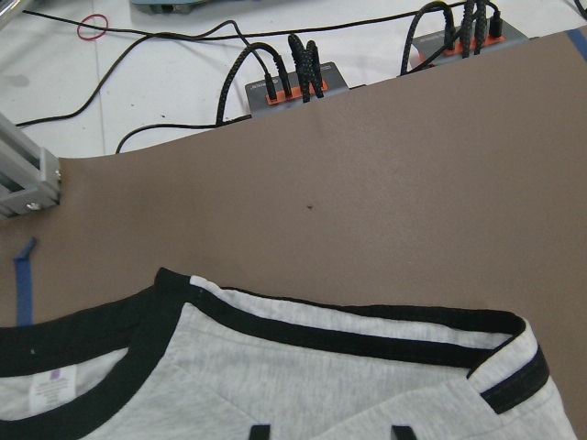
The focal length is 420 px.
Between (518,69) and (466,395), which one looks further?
(518,69)

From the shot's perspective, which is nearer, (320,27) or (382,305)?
(382,305)

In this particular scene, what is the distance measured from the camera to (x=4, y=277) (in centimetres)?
26.5

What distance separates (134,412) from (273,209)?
0.137m

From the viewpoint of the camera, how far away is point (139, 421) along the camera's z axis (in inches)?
8.76

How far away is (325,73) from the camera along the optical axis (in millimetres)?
411

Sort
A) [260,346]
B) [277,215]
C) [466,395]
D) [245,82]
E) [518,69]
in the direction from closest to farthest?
[466,395], [260,346], [277,215], [518,69], [245,82]

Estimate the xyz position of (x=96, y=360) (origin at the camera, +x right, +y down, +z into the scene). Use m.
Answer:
(-0.111, 0.079, 0.237)

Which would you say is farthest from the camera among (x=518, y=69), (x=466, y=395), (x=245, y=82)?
(x=245, y=82)

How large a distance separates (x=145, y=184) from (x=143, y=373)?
4.78 inches

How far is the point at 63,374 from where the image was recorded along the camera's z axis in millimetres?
236

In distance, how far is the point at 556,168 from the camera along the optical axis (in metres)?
0.263

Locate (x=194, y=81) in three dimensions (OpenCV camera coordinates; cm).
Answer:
(-10.7, -14.8, 45.7)

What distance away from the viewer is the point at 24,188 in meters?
0.261

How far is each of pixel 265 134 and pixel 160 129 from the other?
0.183 metres

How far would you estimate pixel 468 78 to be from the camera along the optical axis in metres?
0.298

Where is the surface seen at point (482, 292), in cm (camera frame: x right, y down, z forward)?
(10.4, 4.1, 23.5)

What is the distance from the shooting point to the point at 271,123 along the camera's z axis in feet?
0.974

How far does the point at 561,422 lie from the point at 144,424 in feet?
0.661

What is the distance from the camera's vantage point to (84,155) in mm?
430

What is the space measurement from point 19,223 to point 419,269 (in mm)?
256

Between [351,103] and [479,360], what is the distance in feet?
0.605

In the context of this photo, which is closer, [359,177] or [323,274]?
[323,274]
